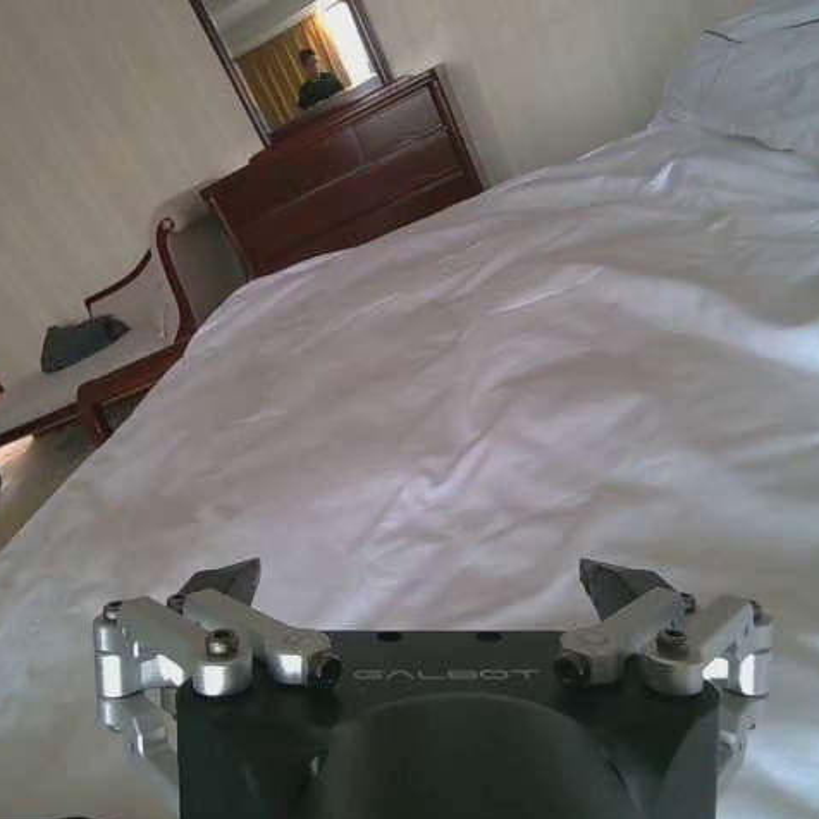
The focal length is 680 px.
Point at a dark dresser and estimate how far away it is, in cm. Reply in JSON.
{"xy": [355, 172], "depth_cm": 290.3}
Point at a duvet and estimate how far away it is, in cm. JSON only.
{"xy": [535, 344], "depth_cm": 65.6}
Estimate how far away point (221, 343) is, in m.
1.305
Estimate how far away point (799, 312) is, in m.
0.496
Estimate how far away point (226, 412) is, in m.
0.912
